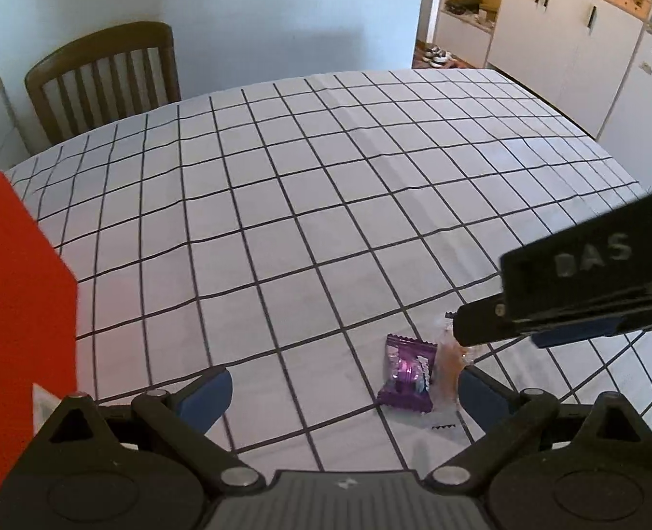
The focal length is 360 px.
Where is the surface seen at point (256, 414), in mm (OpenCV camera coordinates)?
(-35, 72, 163)

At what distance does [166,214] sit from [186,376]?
0.128 metres

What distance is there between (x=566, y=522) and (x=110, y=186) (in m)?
0.342

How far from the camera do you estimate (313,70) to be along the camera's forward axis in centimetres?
98.0

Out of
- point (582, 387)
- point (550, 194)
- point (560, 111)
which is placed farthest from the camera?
point (560, 111)

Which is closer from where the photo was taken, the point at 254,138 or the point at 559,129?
the point at 254,138

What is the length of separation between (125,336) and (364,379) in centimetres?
13.9

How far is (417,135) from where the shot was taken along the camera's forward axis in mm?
314

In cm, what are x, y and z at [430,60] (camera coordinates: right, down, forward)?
(72.0, -147.8, 221.4)

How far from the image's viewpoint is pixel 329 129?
1.036 ft

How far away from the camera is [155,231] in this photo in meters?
0.236

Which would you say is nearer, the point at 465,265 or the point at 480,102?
the point at 465,265

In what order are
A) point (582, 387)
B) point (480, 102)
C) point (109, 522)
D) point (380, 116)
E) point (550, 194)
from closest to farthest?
point (109, 522)
point (582, 387)
point (550, 194)
point (380, 116)
point (480, 102)

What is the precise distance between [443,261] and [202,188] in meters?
0.183

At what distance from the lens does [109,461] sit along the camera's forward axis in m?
0.056

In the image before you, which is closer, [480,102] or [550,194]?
[550,194]

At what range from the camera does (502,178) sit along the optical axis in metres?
0.282

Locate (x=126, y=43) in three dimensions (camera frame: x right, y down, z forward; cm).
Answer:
(-47.7, -52.7, 64.0)

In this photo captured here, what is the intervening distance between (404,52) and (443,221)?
1.051m

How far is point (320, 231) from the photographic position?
23.6 centimetres

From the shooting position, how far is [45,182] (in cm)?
27.9

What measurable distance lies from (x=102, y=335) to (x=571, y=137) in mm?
503

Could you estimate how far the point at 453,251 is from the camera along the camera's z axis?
0.228 metres
